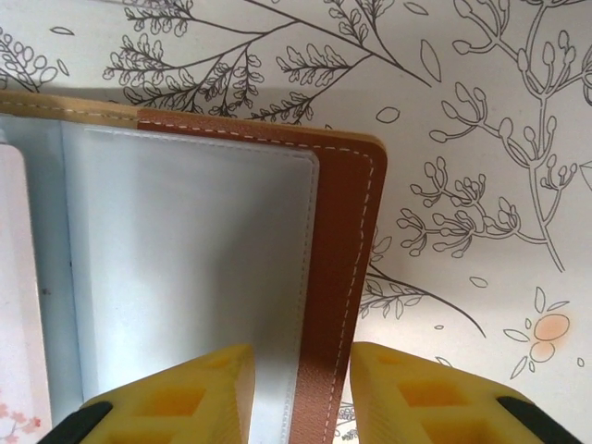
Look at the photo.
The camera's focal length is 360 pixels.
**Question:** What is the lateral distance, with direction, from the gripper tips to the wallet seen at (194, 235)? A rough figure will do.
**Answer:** 1 inch to the left

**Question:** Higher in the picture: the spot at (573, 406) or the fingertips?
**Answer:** the fingertips

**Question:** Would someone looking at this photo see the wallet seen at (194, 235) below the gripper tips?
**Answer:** no

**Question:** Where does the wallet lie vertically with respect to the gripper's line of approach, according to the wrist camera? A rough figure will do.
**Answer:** 1 inch up

